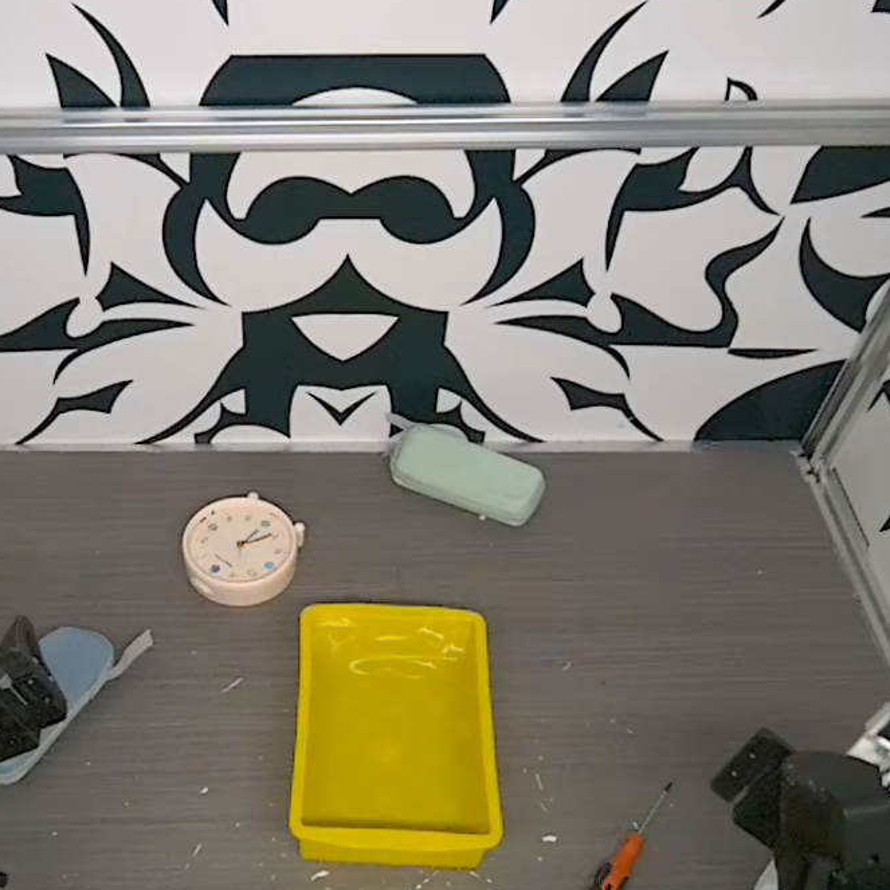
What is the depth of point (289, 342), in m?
1.163
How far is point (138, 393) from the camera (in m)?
1.220
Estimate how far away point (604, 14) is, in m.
0.893
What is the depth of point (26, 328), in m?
1.155
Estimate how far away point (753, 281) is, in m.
1.107
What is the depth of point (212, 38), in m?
0.902
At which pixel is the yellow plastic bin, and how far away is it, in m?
(395, 743), 0.994 m
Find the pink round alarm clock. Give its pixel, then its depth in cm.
(242, 551), 110.2 cm
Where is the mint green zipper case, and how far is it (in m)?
(504, 487), 1.174 m
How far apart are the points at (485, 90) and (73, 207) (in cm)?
42.1
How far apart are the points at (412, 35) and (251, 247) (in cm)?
26.4
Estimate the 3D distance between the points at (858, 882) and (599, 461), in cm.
70.2
